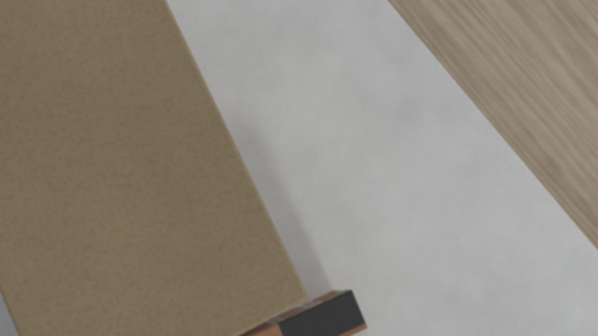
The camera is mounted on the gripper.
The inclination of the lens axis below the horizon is 79°.
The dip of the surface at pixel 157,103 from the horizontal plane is 0°.
